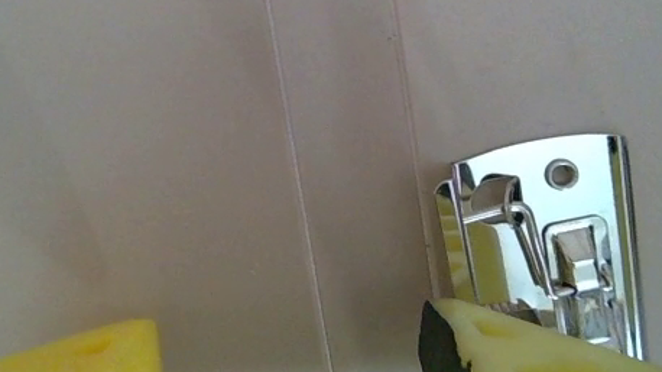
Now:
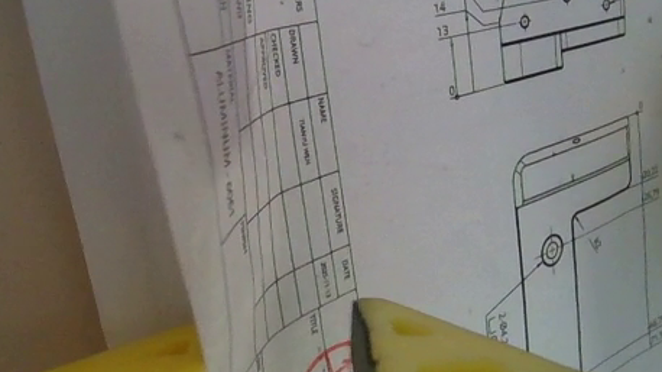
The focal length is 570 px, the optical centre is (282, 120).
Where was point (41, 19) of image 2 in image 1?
out of view
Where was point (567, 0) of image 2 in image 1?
out of view
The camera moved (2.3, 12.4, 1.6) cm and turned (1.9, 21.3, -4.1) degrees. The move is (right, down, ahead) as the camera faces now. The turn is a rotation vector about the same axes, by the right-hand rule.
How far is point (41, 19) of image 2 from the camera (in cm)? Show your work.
In image 1: out of view, so can't triangulate
Estimated depth ≈ 8.9 cm
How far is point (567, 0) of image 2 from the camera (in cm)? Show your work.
In image 1: out of view, so can't triangulate
Estimated depth ≈ 13.8 cm
